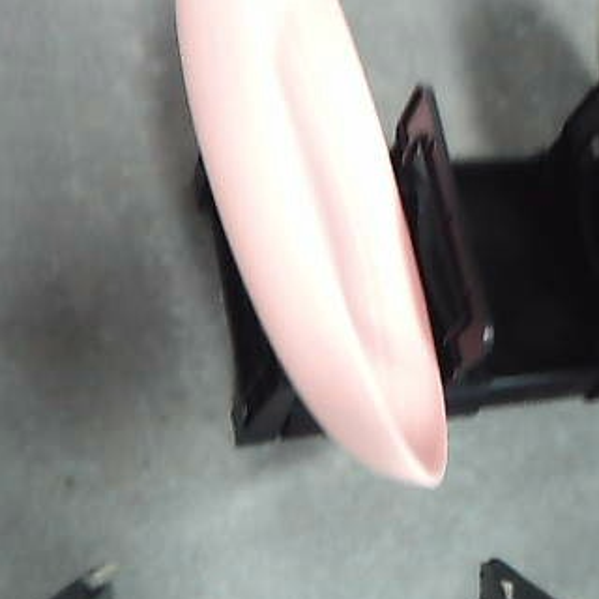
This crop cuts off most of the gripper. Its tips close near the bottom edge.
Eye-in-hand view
the pink plate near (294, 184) ahead of fingertips along the gripper's pointing direction:
7.4 cm.
in-hand camera vertical offset from the gripper's centerline to the pink plate:
Up 4.9 cm.
